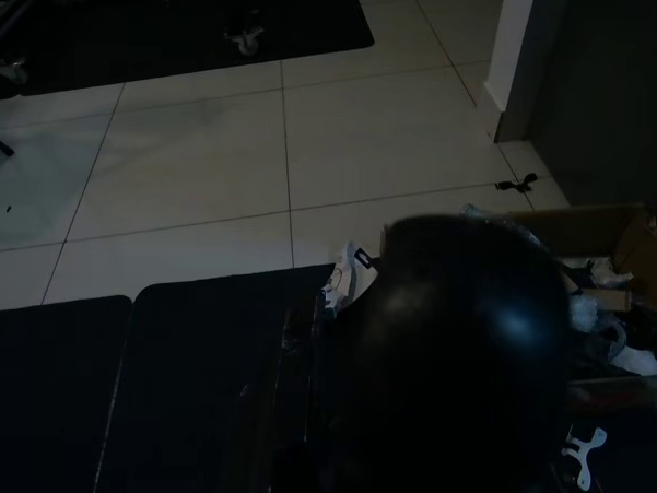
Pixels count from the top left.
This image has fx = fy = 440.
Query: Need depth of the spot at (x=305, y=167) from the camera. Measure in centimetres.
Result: 101.0 centimetres.
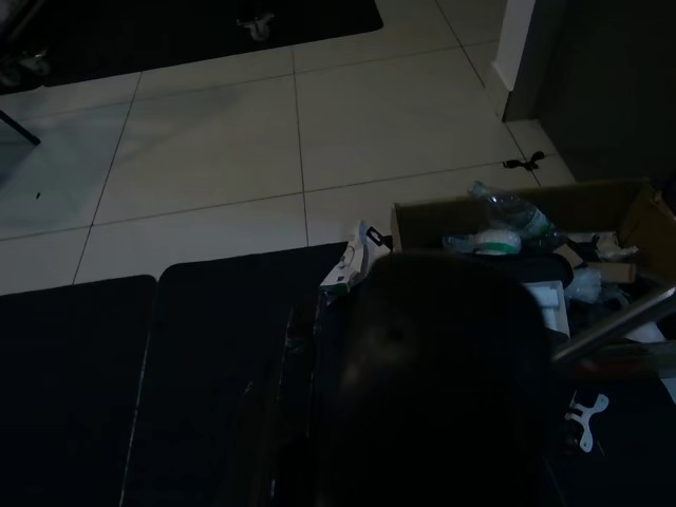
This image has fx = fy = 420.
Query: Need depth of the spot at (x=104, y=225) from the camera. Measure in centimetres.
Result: 94.7 centimetres.
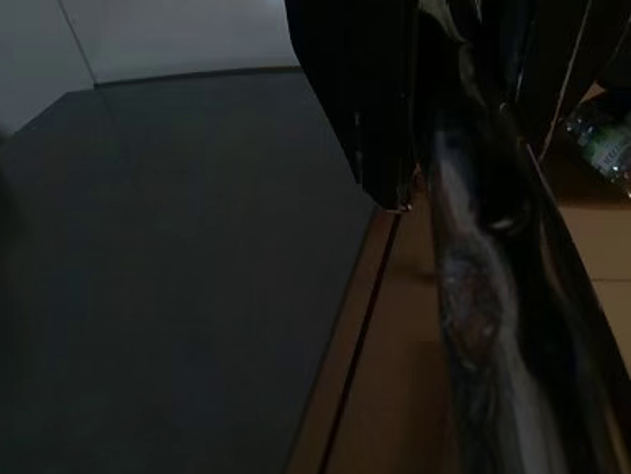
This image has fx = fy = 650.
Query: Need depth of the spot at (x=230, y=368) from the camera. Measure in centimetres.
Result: 39.6 centimetres.
